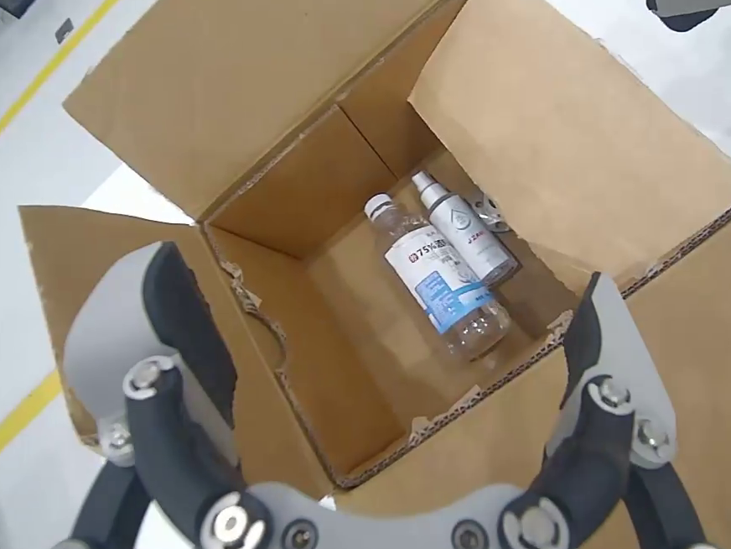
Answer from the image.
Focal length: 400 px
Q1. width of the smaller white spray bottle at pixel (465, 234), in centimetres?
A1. Roughly 3.8 cm.

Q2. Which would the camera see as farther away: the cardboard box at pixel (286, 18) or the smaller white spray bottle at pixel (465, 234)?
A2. The smaller white spray bottle is further away.

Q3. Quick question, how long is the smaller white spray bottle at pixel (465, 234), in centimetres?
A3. 14.1 cm or so.

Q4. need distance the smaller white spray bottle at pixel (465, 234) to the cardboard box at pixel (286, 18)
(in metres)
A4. It's about 0.229 m.

